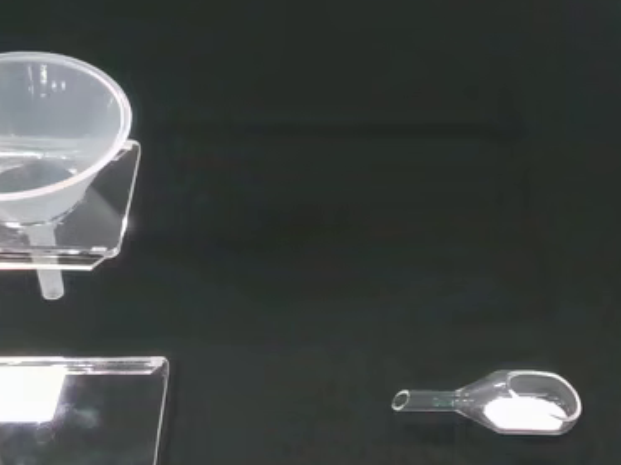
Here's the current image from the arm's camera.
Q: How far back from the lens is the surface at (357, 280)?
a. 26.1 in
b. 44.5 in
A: a
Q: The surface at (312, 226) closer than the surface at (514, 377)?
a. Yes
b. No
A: b
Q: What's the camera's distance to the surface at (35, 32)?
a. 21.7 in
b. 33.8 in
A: b
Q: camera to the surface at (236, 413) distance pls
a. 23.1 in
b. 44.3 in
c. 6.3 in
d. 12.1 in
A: a
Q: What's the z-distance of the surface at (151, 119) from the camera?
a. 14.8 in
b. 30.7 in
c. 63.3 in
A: b
